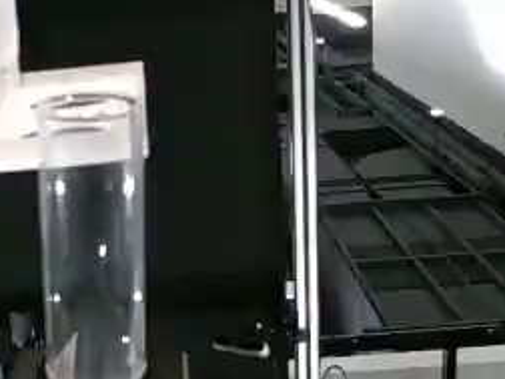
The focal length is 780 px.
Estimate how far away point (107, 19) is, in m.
1.399
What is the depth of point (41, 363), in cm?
14.1
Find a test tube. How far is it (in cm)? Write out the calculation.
Position in the image: (91, 137)
Endpoints: (47, 352), (145, 349)
Size in the image = √((145 - 47)² + (352 - 349)²) = 98 px
Actual size ≈ 1.8 cm
Depth = focal length · actual size / size in the image = 780 · 1.8 / 98 = 14.3 cm
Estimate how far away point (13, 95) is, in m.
0.151
